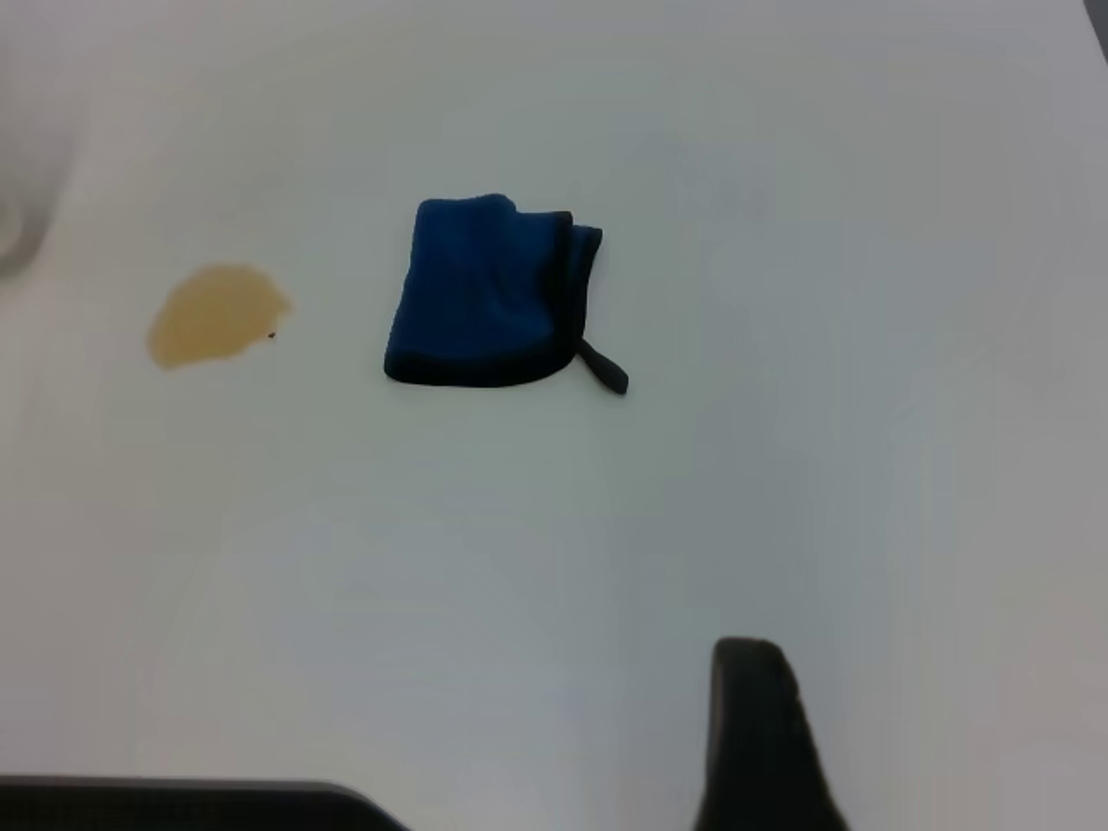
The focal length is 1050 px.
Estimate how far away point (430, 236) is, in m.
0.607
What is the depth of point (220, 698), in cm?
48.3
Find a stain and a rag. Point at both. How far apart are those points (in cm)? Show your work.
Stain: at (215, 314), depth ≈ 60.1 cm
Rag: at (490, 291), depth ≈ 58.8 cm
Difference in the image plane ≈ 15.7 cm
Depth difference = 60.1 - 58.8 = 1.3 cm
Distance = sqrt(difference in the image plane^2 + depth difference^2) = sqrt(15.7^2 + 1.3^2) = 15.8 cm
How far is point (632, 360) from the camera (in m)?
0.572
